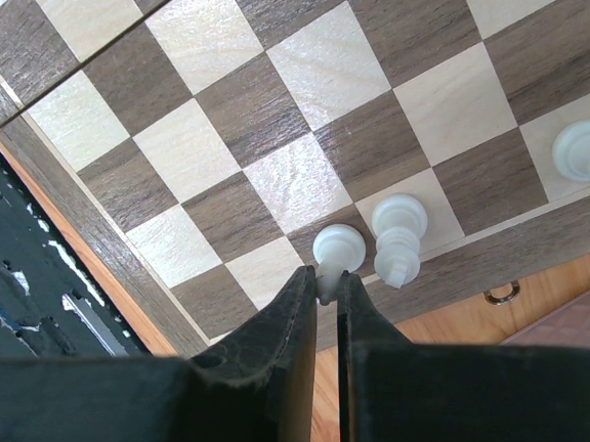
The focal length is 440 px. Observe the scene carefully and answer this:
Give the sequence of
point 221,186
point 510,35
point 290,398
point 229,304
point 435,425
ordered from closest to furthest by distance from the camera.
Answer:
point 435,425, point 290,398, point 510,35, point 221,186, point 229,304

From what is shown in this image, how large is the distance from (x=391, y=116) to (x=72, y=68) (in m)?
0.114

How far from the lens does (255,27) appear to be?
0.143 metres

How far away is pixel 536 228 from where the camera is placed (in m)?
0.147

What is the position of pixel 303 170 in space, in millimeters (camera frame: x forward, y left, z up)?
(160, -4, 18)

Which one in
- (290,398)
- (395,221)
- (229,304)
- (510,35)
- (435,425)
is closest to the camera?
(435,425)

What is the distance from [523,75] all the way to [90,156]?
0.157m

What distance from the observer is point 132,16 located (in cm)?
15.1

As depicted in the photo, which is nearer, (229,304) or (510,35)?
(510,35)

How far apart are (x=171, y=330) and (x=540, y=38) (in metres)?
0.187

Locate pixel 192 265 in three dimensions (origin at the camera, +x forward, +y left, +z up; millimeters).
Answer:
(190, 42, -19)

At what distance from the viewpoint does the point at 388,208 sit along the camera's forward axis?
15.2 centimetres

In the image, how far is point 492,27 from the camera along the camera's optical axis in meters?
0.125

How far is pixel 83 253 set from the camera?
0.235m

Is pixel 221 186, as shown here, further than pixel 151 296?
No

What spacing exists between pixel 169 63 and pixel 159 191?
0.049m

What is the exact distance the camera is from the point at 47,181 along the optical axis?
18.8 cm

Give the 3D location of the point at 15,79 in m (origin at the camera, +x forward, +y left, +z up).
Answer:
(0.172, 0.101, 0.051)

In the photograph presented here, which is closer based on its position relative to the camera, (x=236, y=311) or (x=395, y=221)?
(x=395, y=221)

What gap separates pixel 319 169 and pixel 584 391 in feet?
0.434

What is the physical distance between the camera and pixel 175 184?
6.88 inches

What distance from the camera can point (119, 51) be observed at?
15.7cm

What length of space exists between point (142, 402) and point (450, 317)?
0.189 meters
